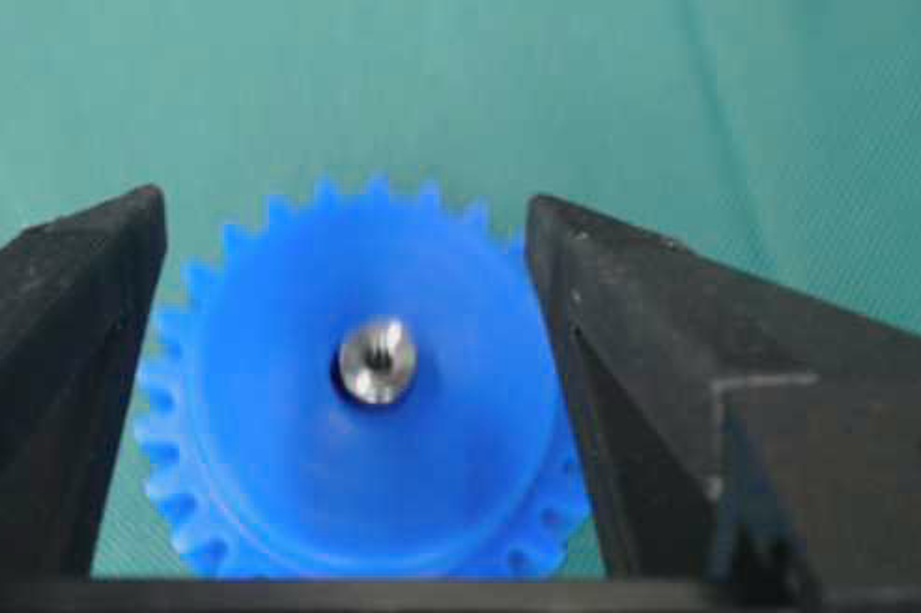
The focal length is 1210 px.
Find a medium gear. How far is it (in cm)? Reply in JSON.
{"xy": [266, 408], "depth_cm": 18.6}
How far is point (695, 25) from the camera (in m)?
0.27
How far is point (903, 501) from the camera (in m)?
0.08
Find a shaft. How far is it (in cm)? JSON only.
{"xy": [376, 361], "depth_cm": 18.7}
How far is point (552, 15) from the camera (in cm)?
26.7
